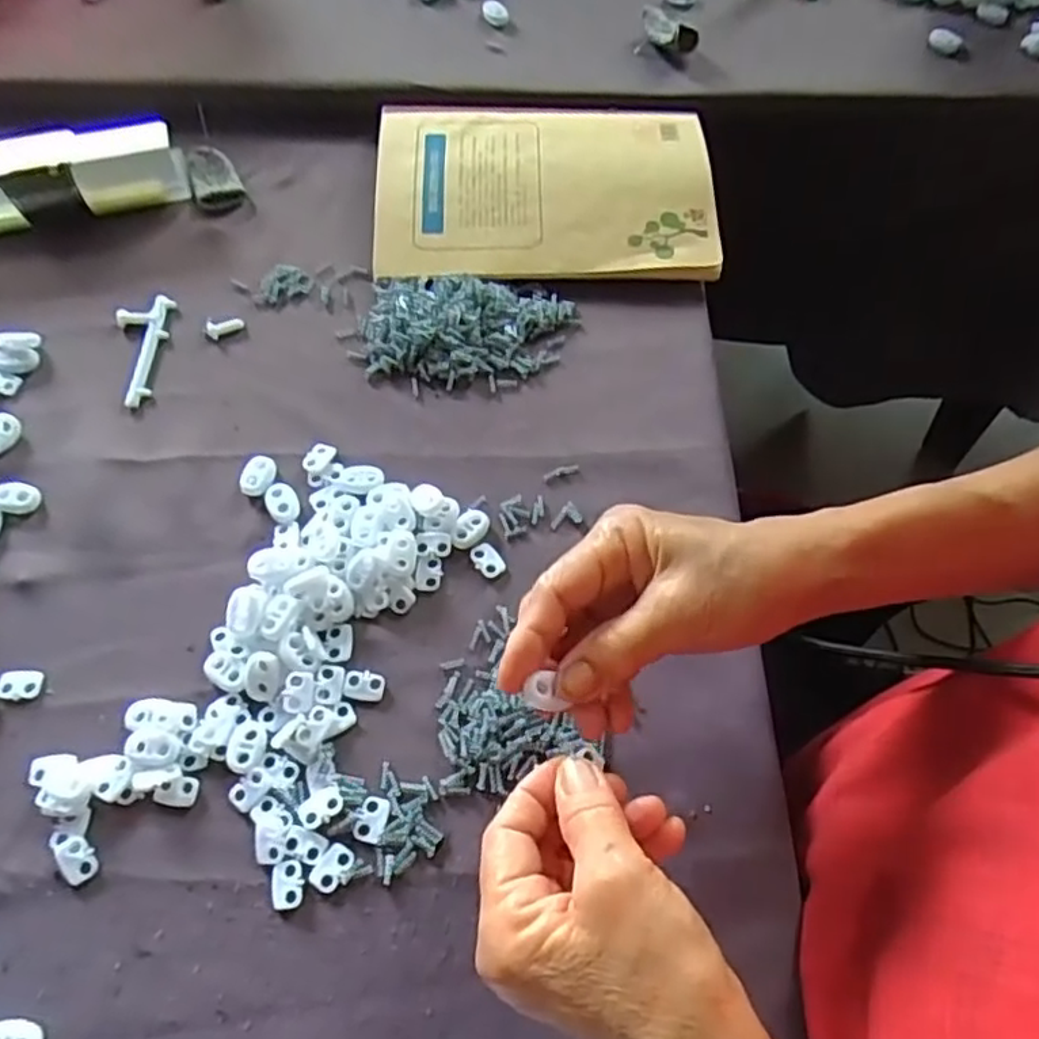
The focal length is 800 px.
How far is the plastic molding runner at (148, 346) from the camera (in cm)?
44.4
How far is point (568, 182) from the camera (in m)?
0.489
